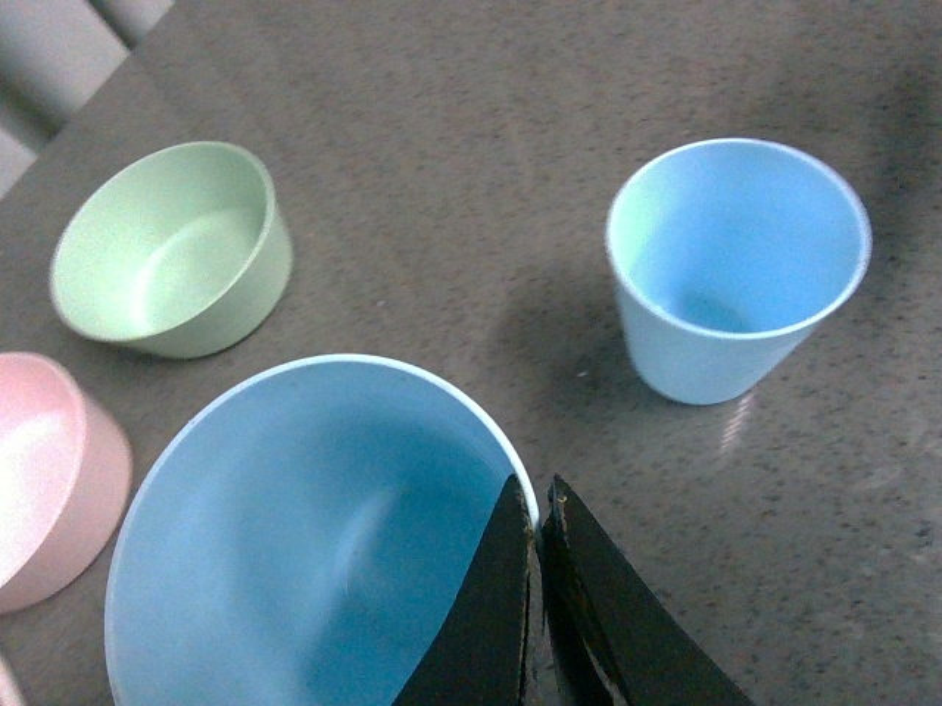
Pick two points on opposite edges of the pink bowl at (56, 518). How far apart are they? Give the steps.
Real size ≈ 9.3 cm
Edges: (65, 371), (65, 584)
Apparent size = 584 - 371 = 213 px
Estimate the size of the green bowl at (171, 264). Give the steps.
Real size ≈ 11.6 cm
Edges: (51, 296), (282, 219)
Apparent size = √((282 - 51)² + (296 - 219)²) = 243 px
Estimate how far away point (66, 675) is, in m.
0.246
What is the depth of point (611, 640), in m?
0.064
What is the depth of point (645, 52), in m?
0.332
